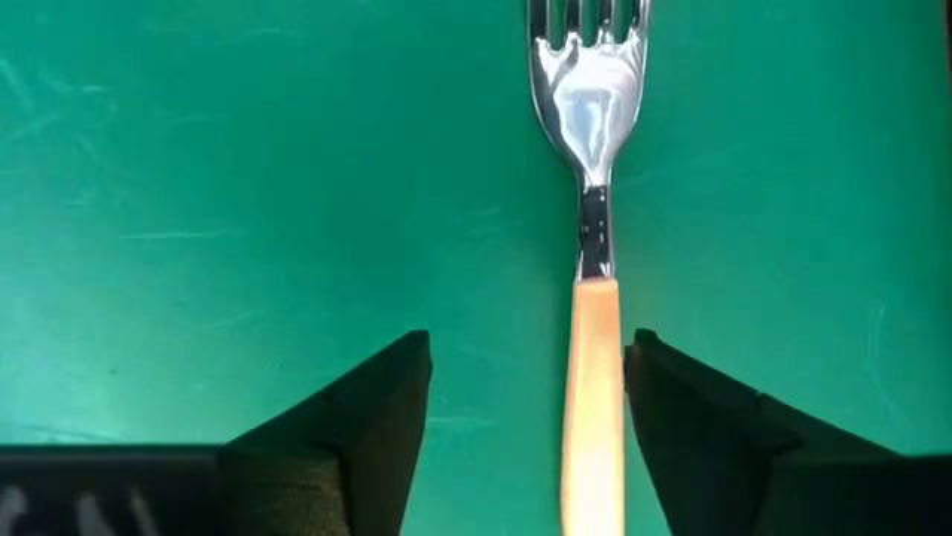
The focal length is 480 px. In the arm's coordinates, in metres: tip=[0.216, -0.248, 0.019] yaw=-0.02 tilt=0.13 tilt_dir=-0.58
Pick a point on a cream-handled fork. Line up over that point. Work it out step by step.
Cream-handled fork: pixel (589, 283)
Where the gripper would land: (512, 312)
Error right in the picture ≈ 0.017 m
Error up in the picture ≈ 0.012 m
Picture right, in the arm's axes = (cos(yaw), sin(yaw)) = (cos(-0.02), sin(-0.02)) = (1.000, -0.020)
Picture up, in the arm's axes = (-sin(yaw), cos(yaw)) = (0.020, 1.000)
Move = error right · picture right + error up · picture up = 0.017 · (1.000, -0.020) + 0.012 · (0.020, 1.000) = (0.017, 0.012) m
Target = tip + move = (0.216, -0.248) + (0.017, 0.012) = (0.233, -0.236) m
Length of the move = √(0.017² + 0.012²) = 0.021 m
Lined up already (within 0.02 m)? 0.021 ≥ 0.02, so no
